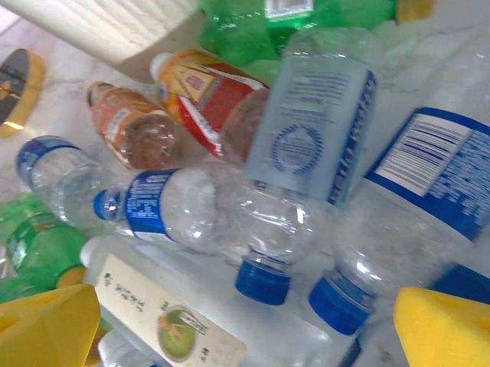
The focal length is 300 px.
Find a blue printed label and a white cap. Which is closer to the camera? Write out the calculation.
Blue printed label: at (434, 164), depth ≈ 12.6 cm
White cap: at (93, 244), depth ≈ 25.1 cm
Comparison: 12.6 < 25.1
Answer: blue printed label
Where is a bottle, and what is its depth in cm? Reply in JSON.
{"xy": [416, 214], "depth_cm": 12.7}
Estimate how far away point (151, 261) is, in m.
0.206
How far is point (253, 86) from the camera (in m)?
0.188
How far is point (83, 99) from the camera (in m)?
0.396
